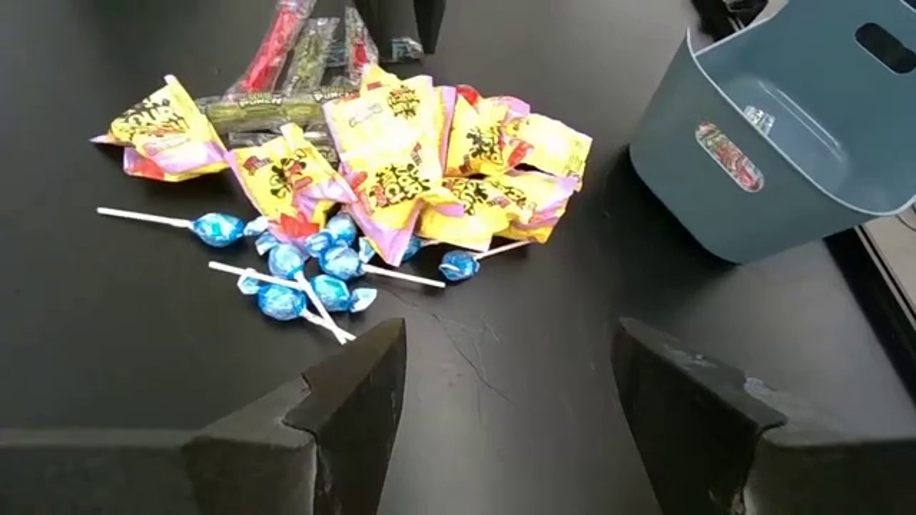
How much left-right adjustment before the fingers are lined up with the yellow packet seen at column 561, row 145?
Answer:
Looks like 69mm right.
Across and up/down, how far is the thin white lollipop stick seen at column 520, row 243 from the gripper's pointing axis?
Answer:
You'd move 30mm right and 54mm down.
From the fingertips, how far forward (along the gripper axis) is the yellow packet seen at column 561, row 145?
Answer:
295mm more.
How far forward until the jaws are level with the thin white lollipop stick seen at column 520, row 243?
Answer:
Around 228mm to go.
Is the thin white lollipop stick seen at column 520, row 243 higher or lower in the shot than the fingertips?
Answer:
In the shot, the thin white lollipop stick seen at column 520, row 243 appears higher than the fingertips.
